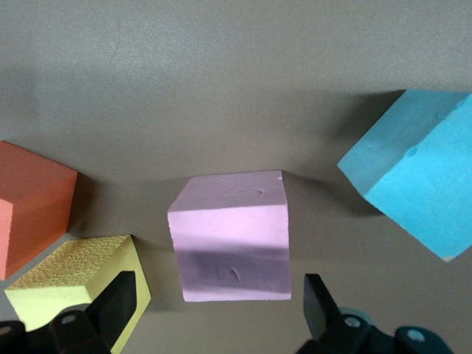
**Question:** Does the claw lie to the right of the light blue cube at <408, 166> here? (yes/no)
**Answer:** no

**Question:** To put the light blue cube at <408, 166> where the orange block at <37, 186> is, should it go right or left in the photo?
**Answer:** left

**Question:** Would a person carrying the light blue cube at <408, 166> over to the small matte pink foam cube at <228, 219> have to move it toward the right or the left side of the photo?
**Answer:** left

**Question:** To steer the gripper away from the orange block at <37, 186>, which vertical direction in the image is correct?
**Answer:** down

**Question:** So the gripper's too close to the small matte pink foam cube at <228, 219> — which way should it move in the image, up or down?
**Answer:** down

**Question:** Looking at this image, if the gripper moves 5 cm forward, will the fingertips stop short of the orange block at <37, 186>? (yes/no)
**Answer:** no

